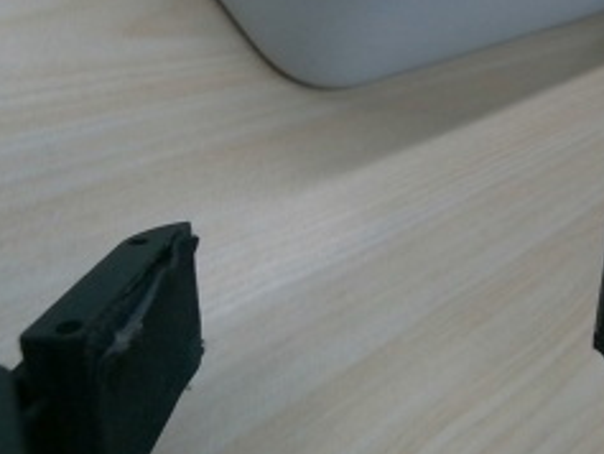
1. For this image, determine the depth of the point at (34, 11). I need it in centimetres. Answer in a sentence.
Relative to the camera, the point at (34, 11) sits at a depth of 18.4 centimeters.
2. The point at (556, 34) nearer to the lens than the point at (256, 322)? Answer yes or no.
No
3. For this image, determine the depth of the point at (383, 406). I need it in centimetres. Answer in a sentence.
The z-distance from the camera to the point at (383, 406) is 15.3 centimeters.
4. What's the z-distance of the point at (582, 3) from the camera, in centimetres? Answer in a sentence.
The camera sees the point at (582, 3) at a depth of 28.0 centimeters.
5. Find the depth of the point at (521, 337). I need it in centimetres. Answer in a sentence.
The point at (521, 337) sits 18.0 centimeters from the camera.
